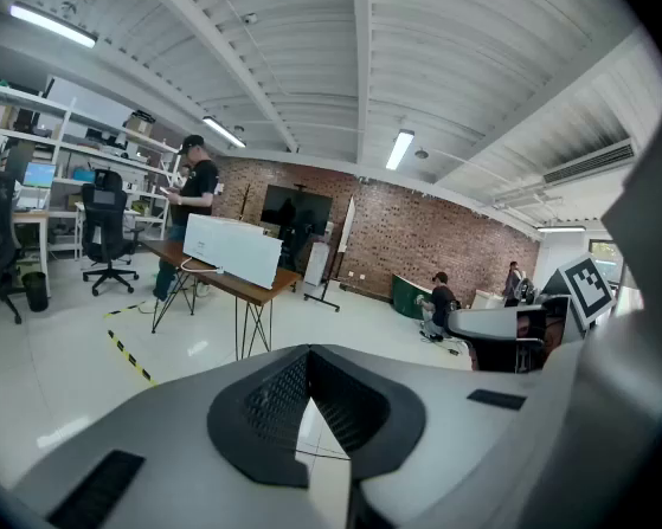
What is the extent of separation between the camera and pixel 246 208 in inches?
151.91

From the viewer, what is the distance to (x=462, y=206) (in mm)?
3506

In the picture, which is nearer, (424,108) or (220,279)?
(220,279)

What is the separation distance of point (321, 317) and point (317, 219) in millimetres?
1650

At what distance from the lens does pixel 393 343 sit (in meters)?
2.19

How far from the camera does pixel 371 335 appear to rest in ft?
7.43

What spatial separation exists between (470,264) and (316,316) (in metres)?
3.69

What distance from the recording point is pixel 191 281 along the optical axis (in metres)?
1.87

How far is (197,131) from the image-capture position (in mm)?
2614

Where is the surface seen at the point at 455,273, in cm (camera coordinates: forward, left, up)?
(367.6, -280.7, -24.2)

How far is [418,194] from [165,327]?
4.56 meters

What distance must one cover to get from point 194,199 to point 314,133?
2.82 metres

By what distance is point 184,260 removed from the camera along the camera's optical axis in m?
0.78

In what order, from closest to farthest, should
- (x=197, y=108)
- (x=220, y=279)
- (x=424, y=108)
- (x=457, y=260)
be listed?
(x=220, y=279) → (x=424, y=108) → (x=197, y=108) → (x=457, y=260)

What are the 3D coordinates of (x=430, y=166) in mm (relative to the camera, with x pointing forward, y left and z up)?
(3098, -2044, 1931)

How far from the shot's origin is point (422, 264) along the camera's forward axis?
3693 millimetres

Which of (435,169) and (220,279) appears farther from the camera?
(435,169)

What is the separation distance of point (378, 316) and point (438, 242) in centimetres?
216.2

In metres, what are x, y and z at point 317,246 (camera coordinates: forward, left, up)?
(3.446, 0.252, 0.346)

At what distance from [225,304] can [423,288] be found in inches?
135.28

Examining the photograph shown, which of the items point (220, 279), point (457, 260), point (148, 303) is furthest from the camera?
point (457, 260)

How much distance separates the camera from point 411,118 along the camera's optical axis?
1.92m

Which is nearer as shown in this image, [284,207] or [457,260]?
[284,207]
